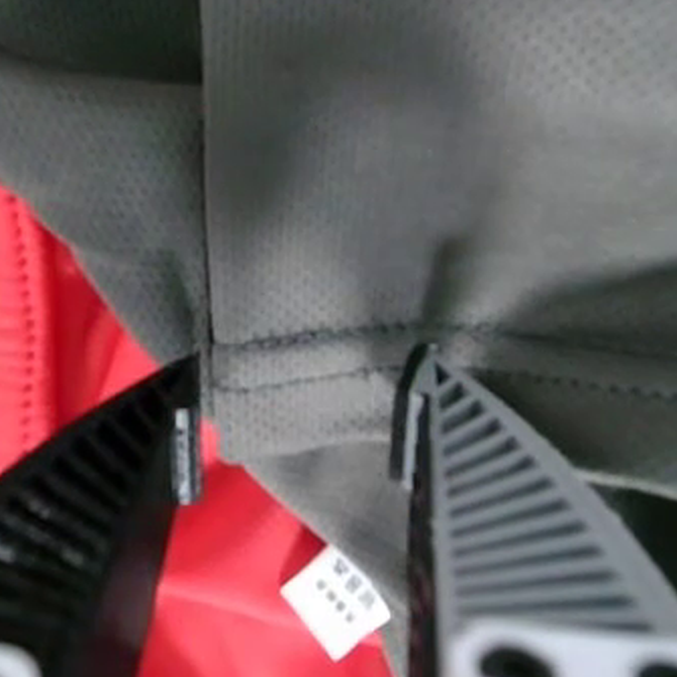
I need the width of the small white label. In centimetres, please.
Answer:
About 1.3 cm
